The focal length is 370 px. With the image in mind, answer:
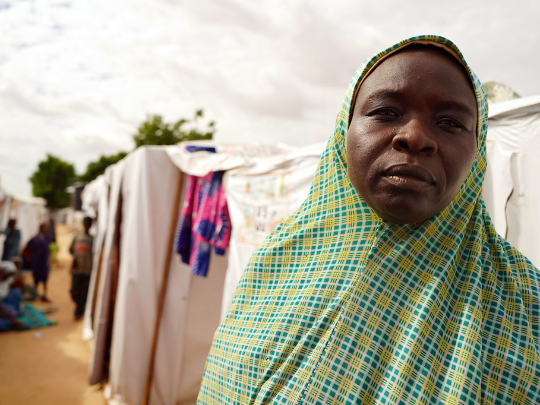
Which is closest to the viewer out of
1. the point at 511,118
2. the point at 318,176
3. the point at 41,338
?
the point at 318,176

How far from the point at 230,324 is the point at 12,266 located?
8.53 meters

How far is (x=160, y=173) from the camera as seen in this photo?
13.0 ft

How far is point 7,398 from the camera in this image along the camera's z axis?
4387 millimetres

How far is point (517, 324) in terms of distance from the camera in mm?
793

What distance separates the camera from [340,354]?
0.82 meters

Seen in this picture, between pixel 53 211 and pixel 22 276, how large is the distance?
33256mm

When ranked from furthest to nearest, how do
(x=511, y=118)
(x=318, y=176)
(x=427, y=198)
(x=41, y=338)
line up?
(x=41, y=338), (x=511, y=118), (x=318, y=176), (x=427, y=198)

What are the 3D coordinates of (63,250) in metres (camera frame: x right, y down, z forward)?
(-11.78, 2.74, 21.30)

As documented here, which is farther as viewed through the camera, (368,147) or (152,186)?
(152,186)

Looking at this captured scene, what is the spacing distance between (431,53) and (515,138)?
887 millimetres

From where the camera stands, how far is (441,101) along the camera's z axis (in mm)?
800

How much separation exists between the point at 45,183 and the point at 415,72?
4360 cm

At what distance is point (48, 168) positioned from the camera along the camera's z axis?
38326 millimetres

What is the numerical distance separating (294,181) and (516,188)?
1209 millimetres

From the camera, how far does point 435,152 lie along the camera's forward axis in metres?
0.76

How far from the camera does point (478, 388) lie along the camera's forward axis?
73 cm

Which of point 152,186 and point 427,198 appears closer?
point 427,198

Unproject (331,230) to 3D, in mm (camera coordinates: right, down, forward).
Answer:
(168, 76, 999)

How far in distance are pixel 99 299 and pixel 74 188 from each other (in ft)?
36.8

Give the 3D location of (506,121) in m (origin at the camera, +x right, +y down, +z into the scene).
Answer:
(0.99, -0.34, 1.50)

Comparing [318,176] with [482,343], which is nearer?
[482,343]

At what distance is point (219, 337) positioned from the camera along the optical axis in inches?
47.0
